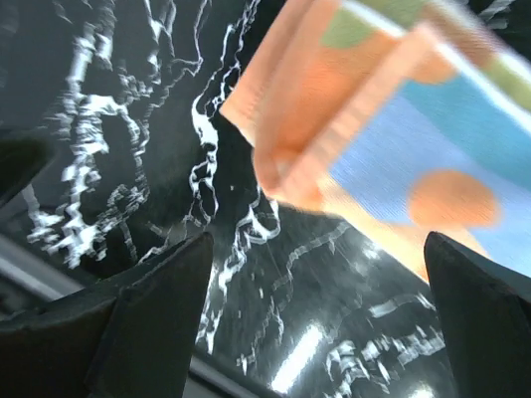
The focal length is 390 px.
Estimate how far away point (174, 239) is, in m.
0.30
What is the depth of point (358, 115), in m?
0.21
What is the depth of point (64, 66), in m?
0.28
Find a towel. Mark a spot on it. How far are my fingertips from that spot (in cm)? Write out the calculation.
Where the fingertips would meet: pixel (317, 242), depth ≈ 14.9 cm
Towel: pixel (388, 114), depth ≈ 21.3 cm
Ahead = object depth - fingertip depth = 21.3 - 14.9 = 6.4 cm
Right of the fingertips ≈ 3.8 cm
Down from the fingertips ≈ -6.1 cm
Distance = sqrt(ahead^2 + right^2 + down^2) = sqrt(6.4^2 + 3.8^2 + (-6.1)^2) = 9.6 cm
